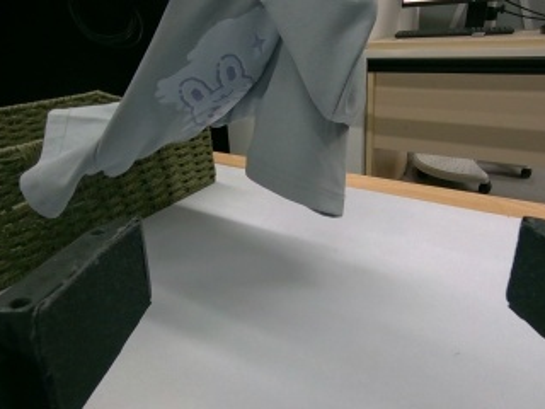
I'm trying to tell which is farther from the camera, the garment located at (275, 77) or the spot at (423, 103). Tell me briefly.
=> the spot at (423, 103)
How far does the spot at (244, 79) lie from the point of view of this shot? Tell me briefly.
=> I'd estimate 32 centimeters.
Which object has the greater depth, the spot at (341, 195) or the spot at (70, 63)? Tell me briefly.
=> The spot at (70, 63) is deeper.
